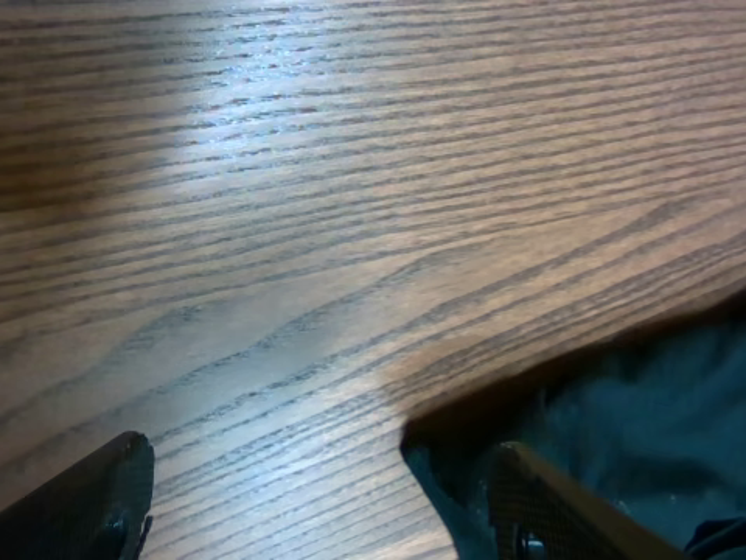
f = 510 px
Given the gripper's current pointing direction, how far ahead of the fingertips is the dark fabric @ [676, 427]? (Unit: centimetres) ~9.4cm.
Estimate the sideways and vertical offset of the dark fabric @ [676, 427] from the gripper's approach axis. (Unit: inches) 5.9in to the right / 3.0in down.
